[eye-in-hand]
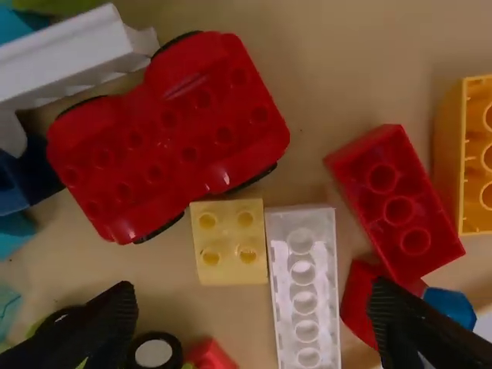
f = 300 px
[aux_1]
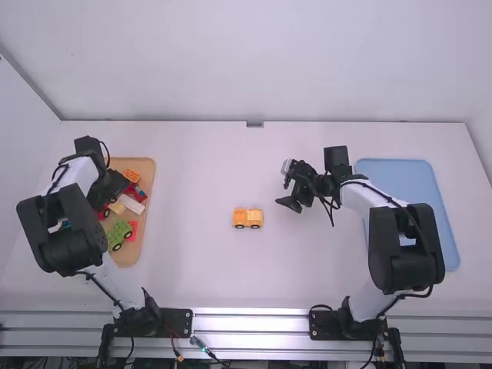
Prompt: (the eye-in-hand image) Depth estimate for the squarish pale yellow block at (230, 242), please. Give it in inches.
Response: 5.2in

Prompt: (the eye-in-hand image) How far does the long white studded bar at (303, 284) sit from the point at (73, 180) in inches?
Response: 4.5in

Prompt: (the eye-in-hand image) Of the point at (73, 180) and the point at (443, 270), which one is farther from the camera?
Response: the point at (443, 270)

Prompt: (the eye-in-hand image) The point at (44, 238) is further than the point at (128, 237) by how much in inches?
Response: 1.4in

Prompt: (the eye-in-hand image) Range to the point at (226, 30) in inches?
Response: 5.3in

